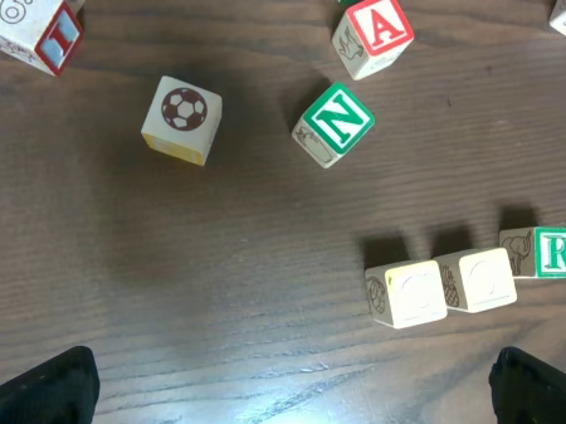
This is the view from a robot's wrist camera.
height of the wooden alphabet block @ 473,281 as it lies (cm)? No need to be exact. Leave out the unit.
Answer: 3
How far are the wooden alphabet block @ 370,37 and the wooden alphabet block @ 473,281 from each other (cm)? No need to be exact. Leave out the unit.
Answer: 14
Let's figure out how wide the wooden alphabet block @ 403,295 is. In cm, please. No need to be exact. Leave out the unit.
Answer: 4
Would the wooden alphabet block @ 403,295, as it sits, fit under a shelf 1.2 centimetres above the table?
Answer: no
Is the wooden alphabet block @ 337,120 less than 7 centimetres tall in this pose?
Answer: yes
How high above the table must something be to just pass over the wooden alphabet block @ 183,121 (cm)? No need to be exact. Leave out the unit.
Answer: 3
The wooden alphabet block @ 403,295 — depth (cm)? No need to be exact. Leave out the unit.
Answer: 20
